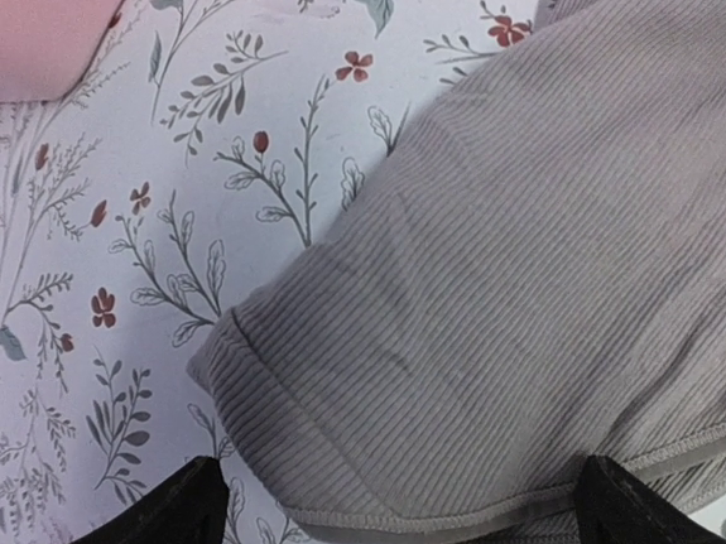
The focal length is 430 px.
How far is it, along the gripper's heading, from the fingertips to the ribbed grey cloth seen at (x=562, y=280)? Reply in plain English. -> 0.023 meters in the pointing direction.
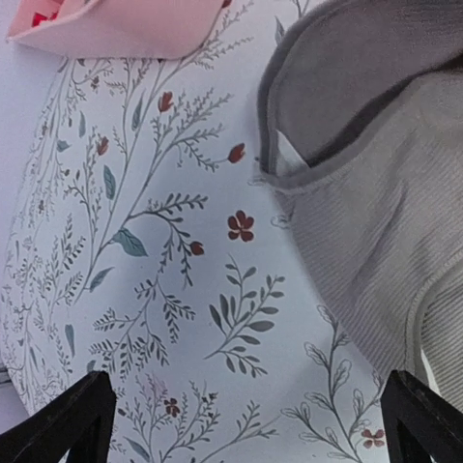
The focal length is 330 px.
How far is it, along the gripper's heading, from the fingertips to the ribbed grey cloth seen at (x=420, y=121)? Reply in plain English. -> 0.066 meters in the pointing direction.
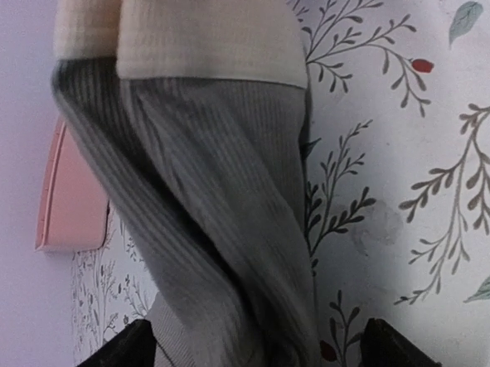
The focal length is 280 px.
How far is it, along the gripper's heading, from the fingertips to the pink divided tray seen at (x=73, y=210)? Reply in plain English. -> 0.193 meters in the pointing direction.
